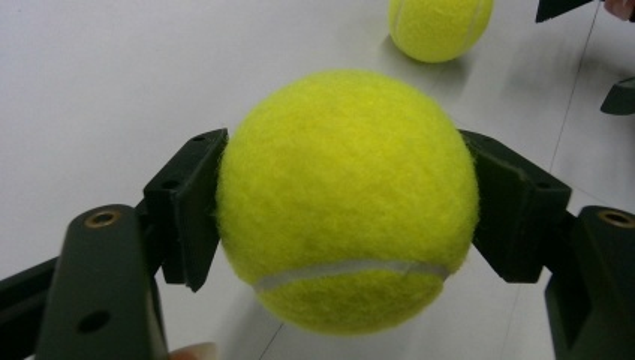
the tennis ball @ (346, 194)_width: 0.052 m
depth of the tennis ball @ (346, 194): 0.051 m
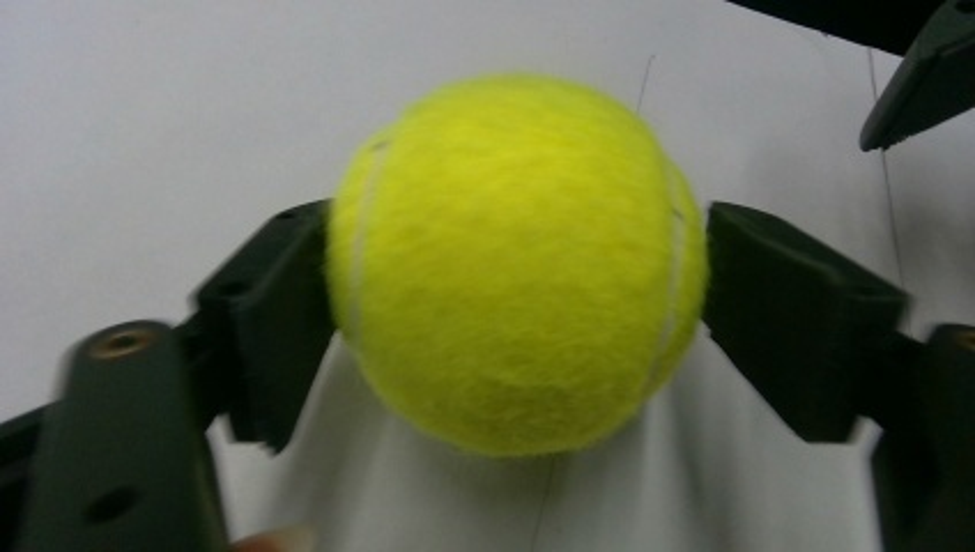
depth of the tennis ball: 0.060 m
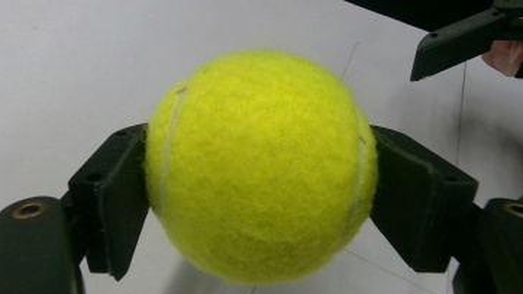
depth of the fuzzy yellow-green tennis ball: 0.058 m
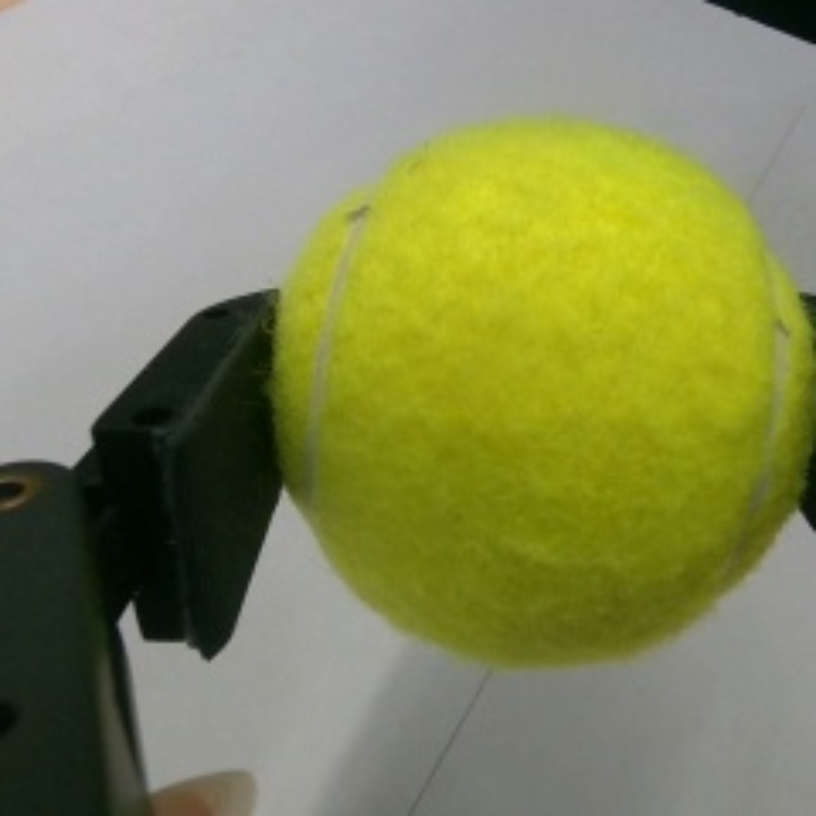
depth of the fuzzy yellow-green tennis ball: 0.058 m
